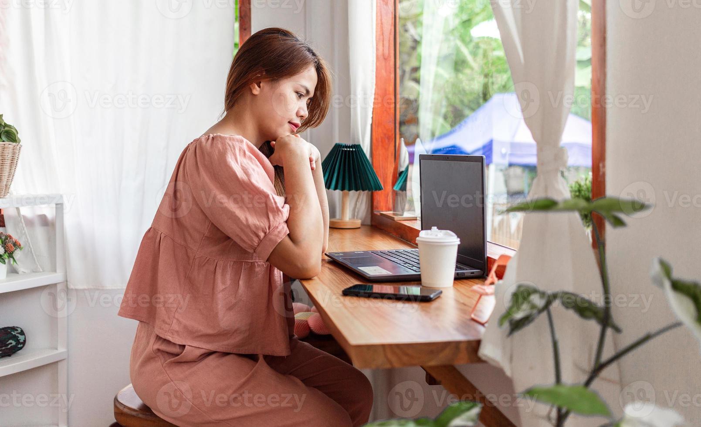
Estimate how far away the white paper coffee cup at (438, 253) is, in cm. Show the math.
Opposite edges: (436, 226), (436, 288)
Actual size across the view ≈ 11.8 cm
Size in pixels = 288 - 226 = 62 px
Focal length ≈ 560 px
Distance = focal length × actual size / size in pixels = 560 × 11.8 / 62 = 106.6 cm
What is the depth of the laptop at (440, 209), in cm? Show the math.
Opposite edges: (326, 254), (486, 254)
Actual size across the view ≈ 36.4 cm
Size in pixels = 486 - 326 = 160 px
Distance = focal length × actual size / size in pixels = 560 × 36.4 / 160 = 127.4 cm
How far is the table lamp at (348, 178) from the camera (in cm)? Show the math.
Opposite edges: (346, 143), (357, 228)
Actual size across the view ≈ 32.5 cm
Size in pixels = √((357 - 346)² + (228 - 143)²) = 86 px
Distance = focal length × actual size / size in pixels = 560 × 32.5 / 86 = 211.6 cm
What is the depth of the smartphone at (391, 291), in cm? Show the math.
Opposite edges: (342, 291), (441, 294)
Actual size across the view ≈ 18.1 cm
Size in pixels = √((441 - 342)² + (294 - 291)²) = 99 px
Distance = focal length × actual size / size in pixels = 560 × 18.1 / 99 = 102.4 cm
